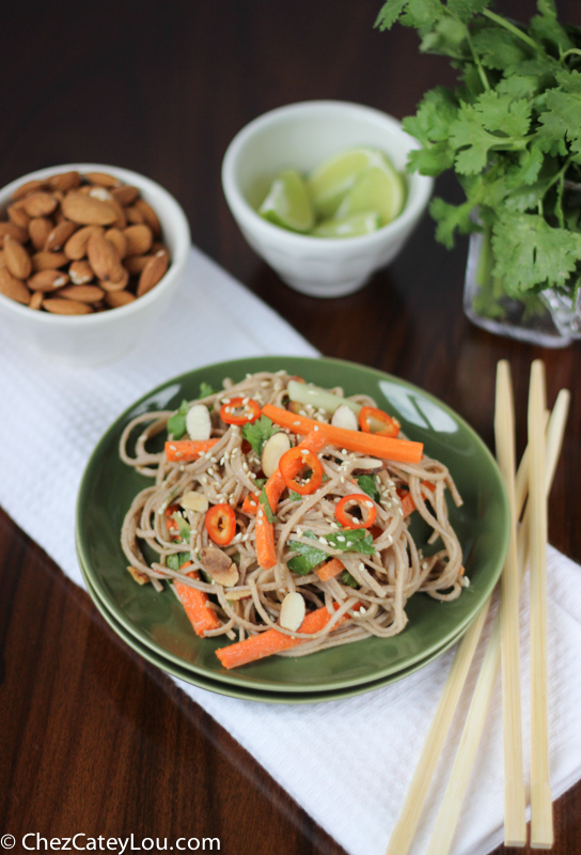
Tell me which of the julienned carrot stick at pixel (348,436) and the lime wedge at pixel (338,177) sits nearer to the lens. The julienned carrot stick.
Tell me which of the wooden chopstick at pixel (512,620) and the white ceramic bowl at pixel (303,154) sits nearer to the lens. The wooden chopstick.
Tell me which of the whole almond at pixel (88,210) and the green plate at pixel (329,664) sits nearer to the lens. The green plate.
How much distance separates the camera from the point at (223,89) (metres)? 0.708 metres.
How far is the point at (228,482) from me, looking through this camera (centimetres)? 46.7 centimetres.
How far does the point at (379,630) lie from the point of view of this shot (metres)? 0.445 metres.
